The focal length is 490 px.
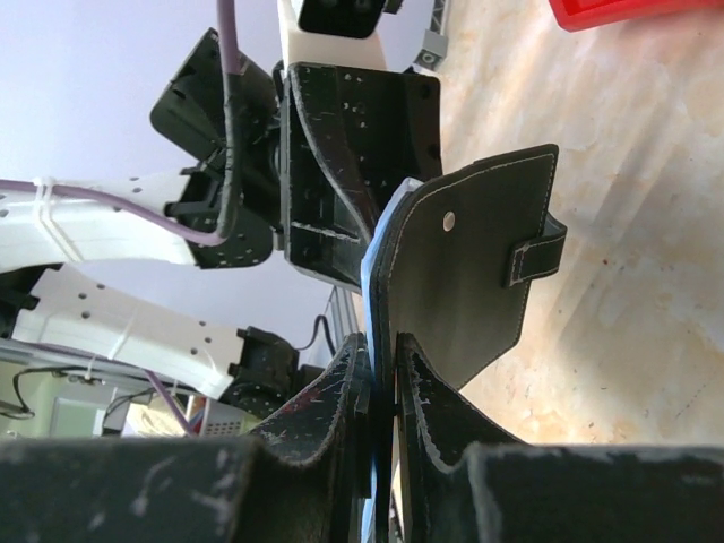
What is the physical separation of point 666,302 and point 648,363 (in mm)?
26

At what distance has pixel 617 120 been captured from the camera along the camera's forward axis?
25.1 cm

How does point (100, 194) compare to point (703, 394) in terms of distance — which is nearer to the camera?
point (703, 394)

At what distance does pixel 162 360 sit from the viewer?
0.501 meters

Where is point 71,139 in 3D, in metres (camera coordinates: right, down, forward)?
(-0.411, -0.187, 0.723)

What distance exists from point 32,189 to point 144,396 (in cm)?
57.8

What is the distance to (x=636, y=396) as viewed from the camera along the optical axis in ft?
0.639

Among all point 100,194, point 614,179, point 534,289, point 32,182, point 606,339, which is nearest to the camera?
point 606,339

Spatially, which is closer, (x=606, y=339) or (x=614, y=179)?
(x=606, y=339)

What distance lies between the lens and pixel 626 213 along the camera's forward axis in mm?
228

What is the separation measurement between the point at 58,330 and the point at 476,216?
43.7 cm

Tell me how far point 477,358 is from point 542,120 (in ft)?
0.663

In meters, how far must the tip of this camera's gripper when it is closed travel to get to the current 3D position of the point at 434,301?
0.027

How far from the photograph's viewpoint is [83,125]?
0.716 m

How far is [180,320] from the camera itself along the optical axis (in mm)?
514

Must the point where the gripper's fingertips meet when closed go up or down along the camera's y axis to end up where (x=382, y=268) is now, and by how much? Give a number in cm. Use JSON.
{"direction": "up", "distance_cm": 2.2}

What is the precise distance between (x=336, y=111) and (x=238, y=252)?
0.555 ft

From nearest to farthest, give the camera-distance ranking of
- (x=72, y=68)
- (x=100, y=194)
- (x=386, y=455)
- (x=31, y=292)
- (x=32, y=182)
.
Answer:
(x=386, y=455) → (x=100, y=194) → (x=32, y=182) → (x=31, y=292) → (x=72, y=68)

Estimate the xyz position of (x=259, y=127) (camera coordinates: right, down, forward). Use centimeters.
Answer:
(-6.4, -9.1, 31.5)

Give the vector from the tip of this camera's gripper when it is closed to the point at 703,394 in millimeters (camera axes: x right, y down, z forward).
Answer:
(116, 23, 18)

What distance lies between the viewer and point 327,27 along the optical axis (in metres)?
0.245

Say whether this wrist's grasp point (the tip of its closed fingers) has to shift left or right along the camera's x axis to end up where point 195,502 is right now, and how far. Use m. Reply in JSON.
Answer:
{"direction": "left", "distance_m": 0.018}

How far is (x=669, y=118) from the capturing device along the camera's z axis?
21.5 cm

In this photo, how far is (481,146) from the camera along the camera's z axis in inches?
16.42

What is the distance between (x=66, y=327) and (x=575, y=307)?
0.438 meters

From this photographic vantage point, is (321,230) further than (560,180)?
No

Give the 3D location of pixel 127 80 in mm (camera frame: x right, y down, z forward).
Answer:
(-323, -263, 698)
